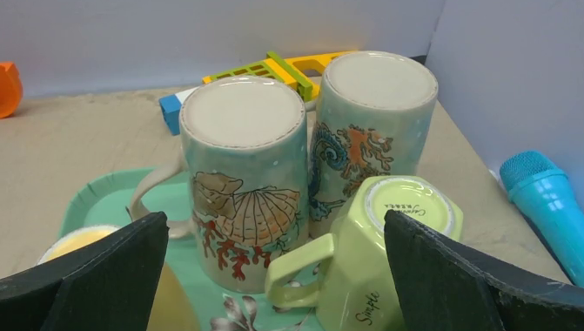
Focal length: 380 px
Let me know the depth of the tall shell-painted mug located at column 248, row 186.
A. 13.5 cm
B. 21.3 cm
B
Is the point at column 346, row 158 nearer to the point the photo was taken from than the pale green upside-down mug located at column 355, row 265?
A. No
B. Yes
A
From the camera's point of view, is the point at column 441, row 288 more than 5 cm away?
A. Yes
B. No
A
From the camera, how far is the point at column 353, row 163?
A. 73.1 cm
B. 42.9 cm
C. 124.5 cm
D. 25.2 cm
D
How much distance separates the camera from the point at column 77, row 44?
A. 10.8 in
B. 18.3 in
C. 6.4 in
B
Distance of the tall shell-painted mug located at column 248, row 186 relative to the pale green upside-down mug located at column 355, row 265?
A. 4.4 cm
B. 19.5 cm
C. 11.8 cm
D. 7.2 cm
D
